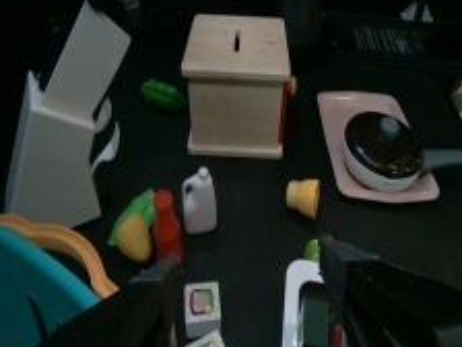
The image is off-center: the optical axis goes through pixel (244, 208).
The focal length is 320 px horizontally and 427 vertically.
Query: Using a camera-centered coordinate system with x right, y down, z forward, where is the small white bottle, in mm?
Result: (-55, -8, 378)
